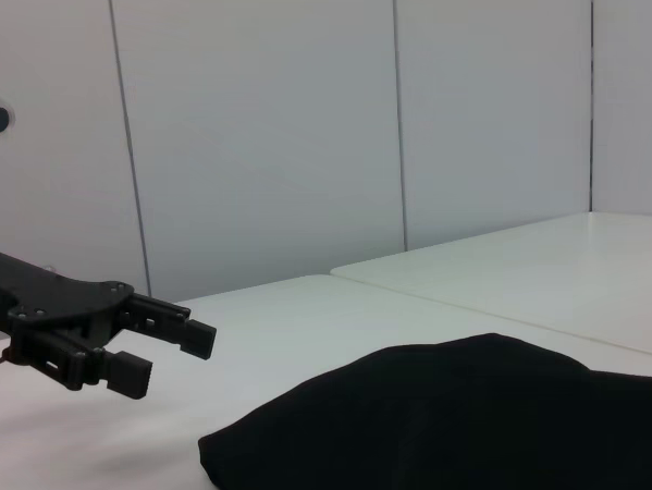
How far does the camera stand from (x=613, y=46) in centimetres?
109.4

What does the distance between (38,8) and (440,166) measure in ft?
1.966

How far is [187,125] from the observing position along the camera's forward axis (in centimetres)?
87.0

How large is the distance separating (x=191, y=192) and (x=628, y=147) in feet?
2.385

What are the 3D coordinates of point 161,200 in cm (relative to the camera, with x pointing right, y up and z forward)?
(-21.5, 5.8, 87.0)

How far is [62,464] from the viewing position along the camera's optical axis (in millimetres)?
423

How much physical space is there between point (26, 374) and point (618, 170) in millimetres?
965

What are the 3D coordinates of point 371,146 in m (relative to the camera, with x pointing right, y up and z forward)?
(0.069, 0.148, 0.988)

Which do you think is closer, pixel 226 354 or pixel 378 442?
pixel 378 442

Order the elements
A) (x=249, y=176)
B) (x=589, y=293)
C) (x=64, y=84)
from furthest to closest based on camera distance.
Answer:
1. (x=249, y=176)
2. (x=64, y=84)
3. (x=589, y=293)

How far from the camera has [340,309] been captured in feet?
2.341

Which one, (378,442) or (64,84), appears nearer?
(378,442)

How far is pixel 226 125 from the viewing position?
891mm

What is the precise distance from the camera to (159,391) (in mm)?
529

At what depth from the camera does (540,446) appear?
381 mm

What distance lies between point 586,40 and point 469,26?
241 mm

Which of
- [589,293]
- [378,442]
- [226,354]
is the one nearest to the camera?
[378,442]

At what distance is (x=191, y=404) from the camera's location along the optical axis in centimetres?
49.7

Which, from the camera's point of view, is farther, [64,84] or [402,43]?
[402,43]

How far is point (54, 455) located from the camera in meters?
0.436

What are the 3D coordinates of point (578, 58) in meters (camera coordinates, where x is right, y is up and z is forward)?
(0.430, 0.318, 1.127)

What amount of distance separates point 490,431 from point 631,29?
2.937ft

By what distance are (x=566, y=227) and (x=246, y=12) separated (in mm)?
612
